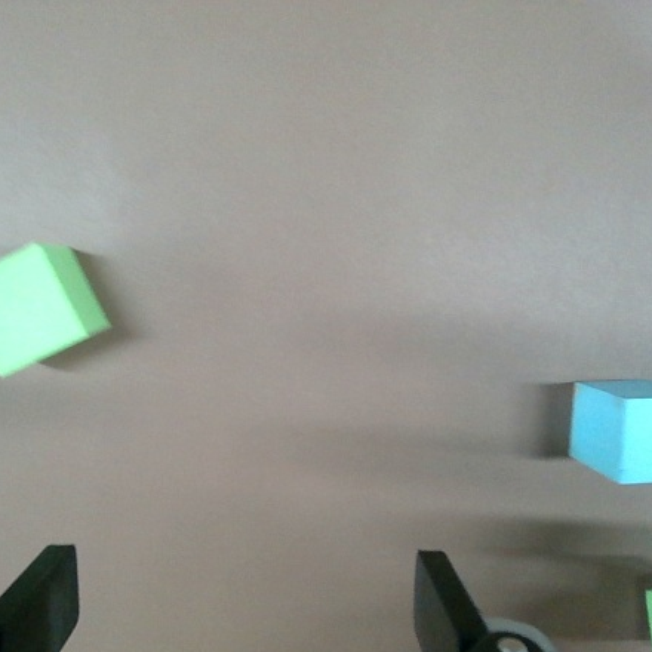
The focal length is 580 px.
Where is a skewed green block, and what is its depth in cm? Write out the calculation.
Location: (27, 307)
Opposite edges: (4, 257), (51, 355)
Span in the image = √((51 - 4)² + (355 - 257)²) = 109 px
Physical span ≈ 6.3 cm
Distance = focal length · physical span / span in the image = 580 · 6.3 / 109 = 33.5 cm
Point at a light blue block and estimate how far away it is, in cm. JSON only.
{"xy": [639, 430], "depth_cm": 37.7}
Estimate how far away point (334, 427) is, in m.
0.429
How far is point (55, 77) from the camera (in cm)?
38.0
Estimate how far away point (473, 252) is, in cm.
41.5
